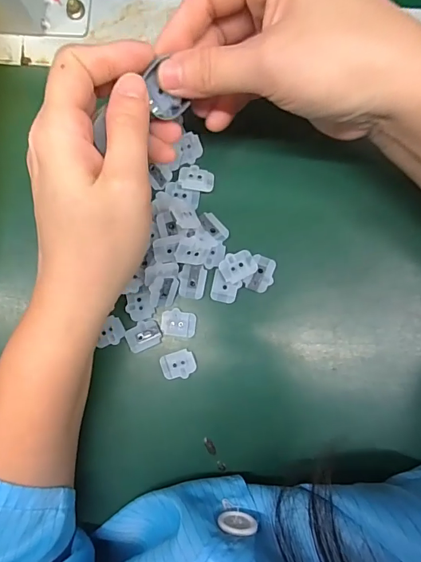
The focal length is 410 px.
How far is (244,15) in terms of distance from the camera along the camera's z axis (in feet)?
0.70

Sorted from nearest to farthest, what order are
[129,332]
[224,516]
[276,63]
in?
[276,63] → [224,516] → [129,332]

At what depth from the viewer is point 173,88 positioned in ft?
0.67

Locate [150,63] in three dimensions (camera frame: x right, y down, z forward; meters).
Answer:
(-0.029, -0.100, 0.199)

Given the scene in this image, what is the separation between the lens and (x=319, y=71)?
0.18m

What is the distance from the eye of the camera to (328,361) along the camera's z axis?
257mm

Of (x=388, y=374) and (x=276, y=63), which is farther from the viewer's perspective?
(x=388, y=374)

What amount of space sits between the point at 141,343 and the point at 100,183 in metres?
0.11

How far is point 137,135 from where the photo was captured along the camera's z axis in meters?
0.19

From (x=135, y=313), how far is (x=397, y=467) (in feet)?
0.62

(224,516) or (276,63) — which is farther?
(224,516)

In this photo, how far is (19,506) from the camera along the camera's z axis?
18.8cm

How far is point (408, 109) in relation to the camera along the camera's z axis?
0.18 m

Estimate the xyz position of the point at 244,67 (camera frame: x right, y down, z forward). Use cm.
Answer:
(1.4, -8.9, 18.4)

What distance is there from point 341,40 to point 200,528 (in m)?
0.22

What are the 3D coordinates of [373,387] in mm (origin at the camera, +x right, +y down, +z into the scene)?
(101, 68, 258)

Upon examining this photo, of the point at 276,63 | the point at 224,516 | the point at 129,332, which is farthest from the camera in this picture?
the point at 129,332

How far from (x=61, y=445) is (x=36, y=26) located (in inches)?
10.07

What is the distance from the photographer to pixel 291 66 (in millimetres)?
179

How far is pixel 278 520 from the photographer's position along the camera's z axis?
0.664ft

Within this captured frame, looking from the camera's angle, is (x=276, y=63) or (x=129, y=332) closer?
(x=276, y=63)

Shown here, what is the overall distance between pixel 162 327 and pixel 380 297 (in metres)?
0.14
